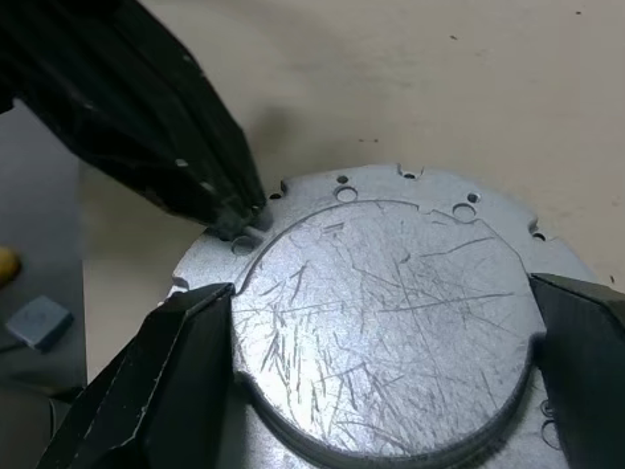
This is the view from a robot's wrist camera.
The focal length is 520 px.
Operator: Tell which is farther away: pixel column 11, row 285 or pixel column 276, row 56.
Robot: Pixel column 11, row 285
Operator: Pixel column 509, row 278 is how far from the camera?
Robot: 9.8 cm
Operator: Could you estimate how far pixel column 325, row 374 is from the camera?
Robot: 8.9 cm
